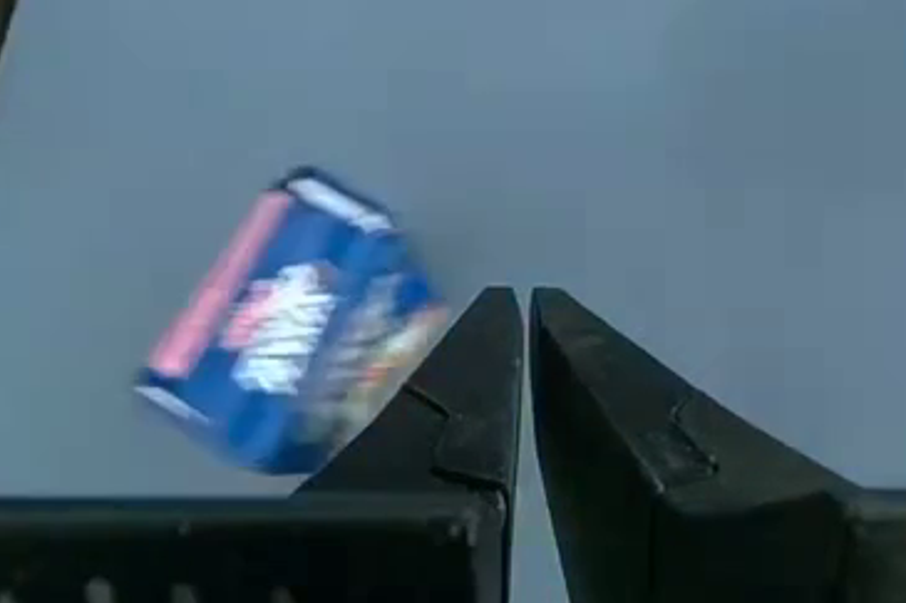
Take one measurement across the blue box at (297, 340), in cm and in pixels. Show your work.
True span ≈ 7.4 cm
Edges: (220, 450), (389, 211)
Span in the image = √((389 - 220)² + (450 - 211)²) = 293 px
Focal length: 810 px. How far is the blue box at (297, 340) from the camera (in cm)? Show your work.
Depth = focal length · true span / span in the image = 810 · 7.4 / 293 = 20.5 cm
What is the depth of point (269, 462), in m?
0.20
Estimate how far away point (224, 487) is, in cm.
31.9
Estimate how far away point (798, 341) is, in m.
0.31
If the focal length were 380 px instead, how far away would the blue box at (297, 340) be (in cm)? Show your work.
Depth = focal length · true span / span in the image = 380 · 7.4 / 293 = 9.6 cm
